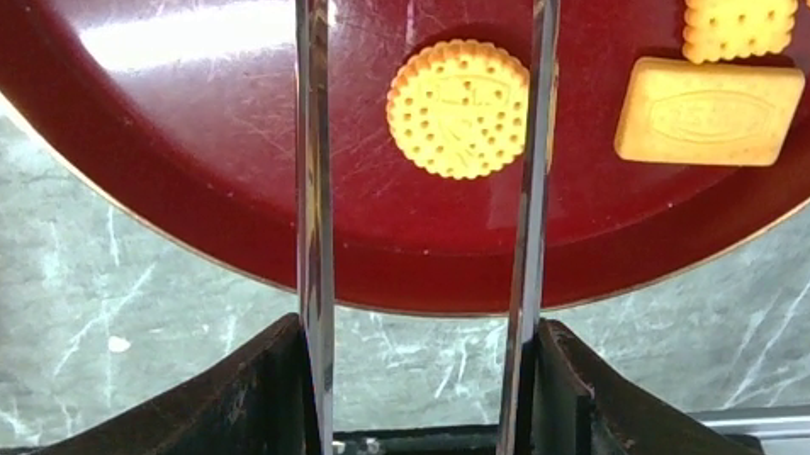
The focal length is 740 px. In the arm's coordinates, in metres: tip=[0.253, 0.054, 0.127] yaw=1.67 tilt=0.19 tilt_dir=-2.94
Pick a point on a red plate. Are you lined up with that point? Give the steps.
Red plate: at (145, 174)
Where the gripper would land: (441, 88)
Error right in the image ≈ -0.101 m
Error up in the image ≈ -0.031 m
Image right, in the arm's axes = (cos(yaw), sin(yaw)) = (cos(1.67), sin(1.67)) = (-0.099, 0.995)
Image up, in the arm's axes = (-sin(yaw), cos(yaw)) = (-0.995, -0.099)
Move = error right × image right + error up × image up = -0.101 × (-0.099, 0.995) + (-0.031) × (-0.995, -0.099) = (0.041, -0.097) m
Goal = tip + move = (0.253, 0.054) + (0.041, -0.097) = (0.294, -0.043) m
Length of the move = √(0.041² + (-0.097)²) = 0.105 m
Lined up (within 0.02 m)? 0.105 ≥ 0.02, so no
